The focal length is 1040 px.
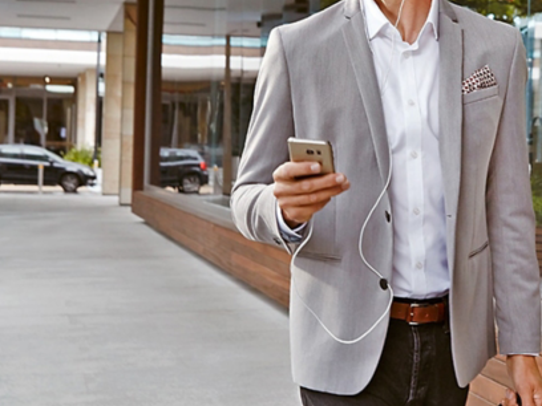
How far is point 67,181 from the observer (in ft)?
106

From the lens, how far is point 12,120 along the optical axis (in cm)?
4729

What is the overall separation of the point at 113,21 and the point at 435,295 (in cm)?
2737

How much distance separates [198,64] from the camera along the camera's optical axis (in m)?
13.9

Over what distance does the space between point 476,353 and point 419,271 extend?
20cm

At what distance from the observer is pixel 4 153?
104 ft

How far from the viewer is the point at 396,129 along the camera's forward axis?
1874mm

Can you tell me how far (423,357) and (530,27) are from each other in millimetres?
3252

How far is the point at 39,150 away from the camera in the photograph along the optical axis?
105ft

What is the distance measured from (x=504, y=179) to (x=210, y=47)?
11.4 meters

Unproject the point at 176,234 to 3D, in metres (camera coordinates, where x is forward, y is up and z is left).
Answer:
(14.47, -0.43, 1.30)

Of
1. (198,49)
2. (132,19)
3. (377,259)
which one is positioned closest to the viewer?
(377,259)

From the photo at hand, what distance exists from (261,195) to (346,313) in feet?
0.83

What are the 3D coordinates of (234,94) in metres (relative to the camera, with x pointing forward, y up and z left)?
(11.31, 1.17, 0.39)

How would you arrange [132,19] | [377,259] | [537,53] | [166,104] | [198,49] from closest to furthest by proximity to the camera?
[377,259]
[537,53]
[198,49]
[166,104]
[132,19]

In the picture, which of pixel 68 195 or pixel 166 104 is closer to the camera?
pixel 166 104

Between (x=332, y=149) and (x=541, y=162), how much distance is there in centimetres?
320

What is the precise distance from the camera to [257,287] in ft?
30.5

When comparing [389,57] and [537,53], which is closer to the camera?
[389,57]

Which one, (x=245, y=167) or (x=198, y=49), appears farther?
(x=198, y=49)

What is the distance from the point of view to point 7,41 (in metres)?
36.3

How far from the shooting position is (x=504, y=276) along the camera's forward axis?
76.3 inches

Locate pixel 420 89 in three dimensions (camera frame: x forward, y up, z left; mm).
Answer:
(1909, 209, -276)
